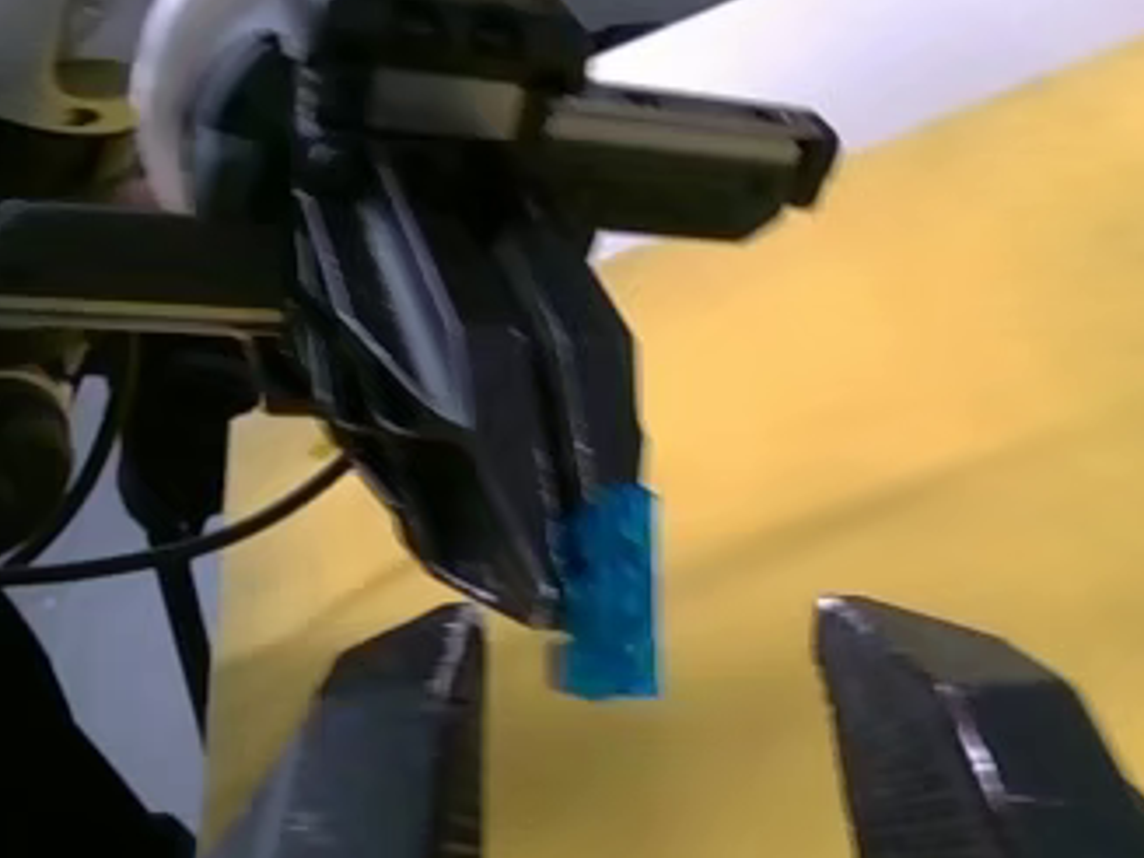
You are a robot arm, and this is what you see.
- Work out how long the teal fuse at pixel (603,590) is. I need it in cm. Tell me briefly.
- Approximately 2.0 centimetres.
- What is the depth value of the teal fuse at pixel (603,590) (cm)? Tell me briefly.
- 12.6 centimetres.
